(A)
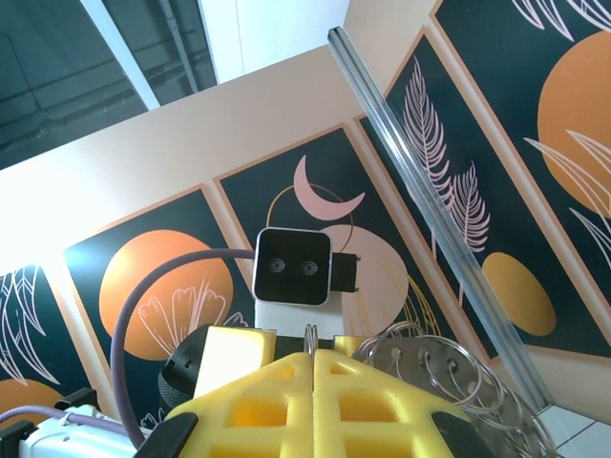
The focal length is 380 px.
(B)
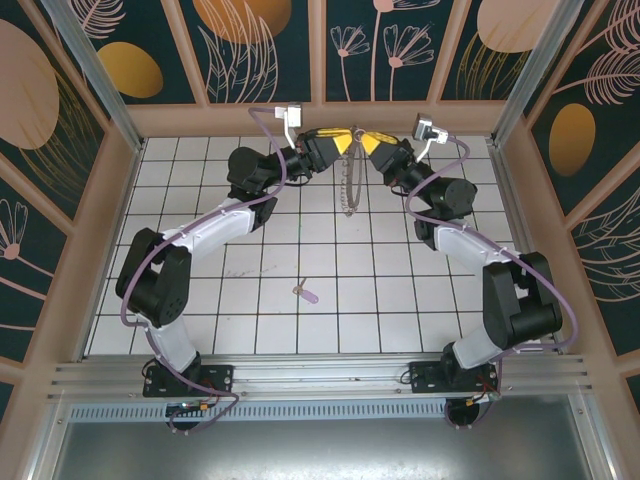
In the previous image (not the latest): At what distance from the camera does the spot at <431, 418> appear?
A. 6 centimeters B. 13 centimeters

A

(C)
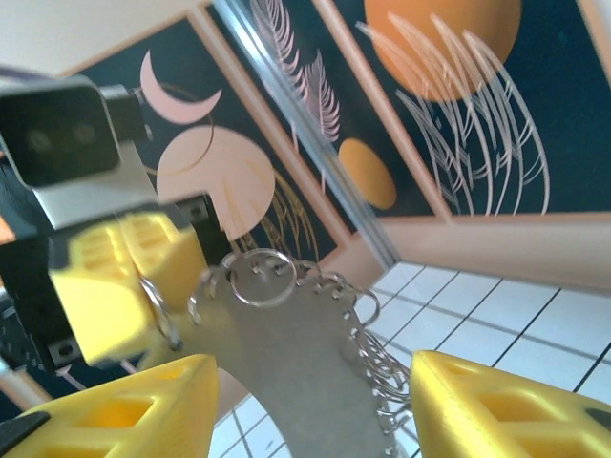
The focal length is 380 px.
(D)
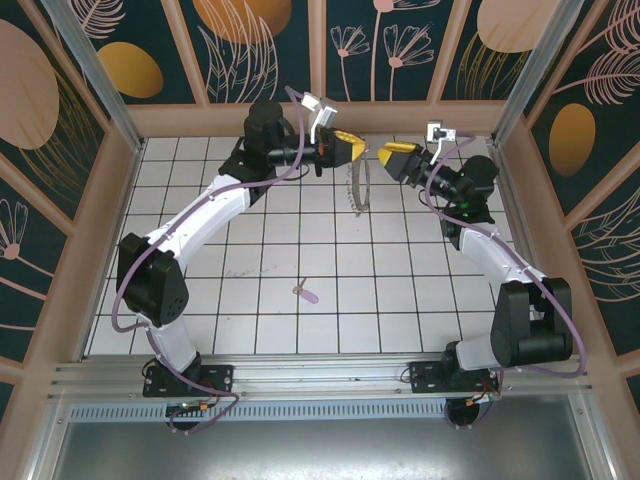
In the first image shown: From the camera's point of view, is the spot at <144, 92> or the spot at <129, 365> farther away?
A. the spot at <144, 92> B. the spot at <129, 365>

A

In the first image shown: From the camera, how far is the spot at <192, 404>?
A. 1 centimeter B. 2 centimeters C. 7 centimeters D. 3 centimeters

C

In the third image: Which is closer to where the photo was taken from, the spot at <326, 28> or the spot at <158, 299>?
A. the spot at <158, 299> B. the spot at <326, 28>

A

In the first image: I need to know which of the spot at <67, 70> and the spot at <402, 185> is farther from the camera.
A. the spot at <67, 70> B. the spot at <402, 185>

A

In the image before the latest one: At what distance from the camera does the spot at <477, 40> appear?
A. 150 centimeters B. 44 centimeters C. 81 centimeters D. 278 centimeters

B

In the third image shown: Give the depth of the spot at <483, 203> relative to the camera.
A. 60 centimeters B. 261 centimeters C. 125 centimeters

A

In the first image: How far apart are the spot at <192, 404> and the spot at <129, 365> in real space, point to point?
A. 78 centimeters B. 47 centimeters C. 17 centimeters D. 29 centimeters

A

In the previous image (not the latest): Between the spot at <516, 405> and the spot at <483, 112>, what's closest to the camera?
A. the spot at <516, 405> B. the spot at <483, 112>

A

